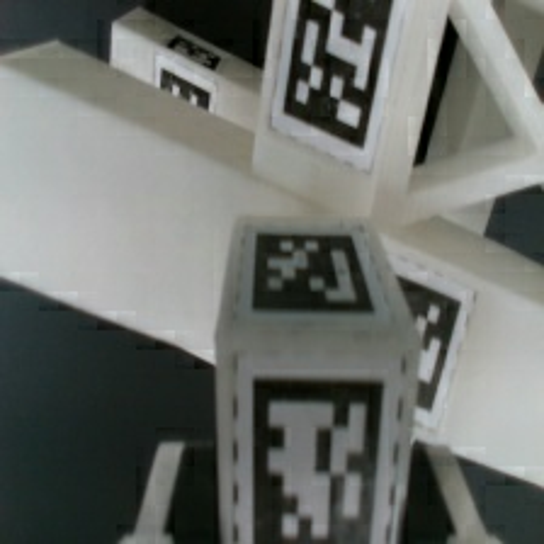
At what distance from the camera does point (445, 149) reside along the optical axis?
0.560 feet

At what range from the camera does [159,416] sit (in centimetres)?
22.3

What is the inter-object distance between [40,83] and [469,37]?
0.356ft

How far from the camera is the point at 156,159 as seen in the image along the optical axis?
0.308 ft

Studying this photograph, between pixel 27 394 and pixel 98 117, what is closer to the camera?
pixel 98 117

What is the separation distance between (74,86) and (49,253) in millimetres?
25

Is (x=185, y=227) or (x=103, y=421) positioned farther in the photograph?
(x=103, y=421)

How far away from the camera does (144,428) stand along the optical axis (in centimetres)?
22.5

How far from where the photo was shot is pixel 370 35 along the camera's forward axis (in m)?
0.09

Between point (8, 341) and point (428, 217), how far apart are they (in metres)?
0.22

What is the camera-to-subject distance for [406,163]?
0.333 feet

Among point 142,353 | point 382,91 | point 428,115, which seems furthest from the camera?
point 142,353

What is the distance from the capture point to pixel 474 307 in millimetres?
103

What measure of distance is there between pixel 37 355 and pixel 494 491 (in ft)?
0.89

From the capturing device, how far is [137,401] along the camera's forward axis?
0.725 feet

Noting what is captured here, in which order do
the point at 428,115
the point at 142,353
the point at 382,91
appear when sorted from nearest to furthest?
the point at 382,91
the point at 428,115
the point at 142,353

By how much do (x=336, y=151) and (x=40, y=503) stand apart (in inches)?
9.29

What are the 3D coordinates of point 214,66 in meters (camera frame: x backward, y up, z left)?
(-0.165, 0.049, 0.026)

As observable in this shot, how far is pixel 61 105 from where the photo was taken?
9.1 cm

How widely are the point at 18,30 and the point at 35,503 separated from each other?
0.16 m

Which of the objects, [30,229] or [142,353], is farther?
[142,353]

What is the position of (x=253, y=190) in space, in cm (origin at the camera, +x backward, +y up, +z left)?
(-9.5, 1.1, 0.6)

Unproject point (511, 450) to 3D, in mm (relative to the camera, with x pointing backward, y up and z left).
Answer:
(-112, -30, -68)
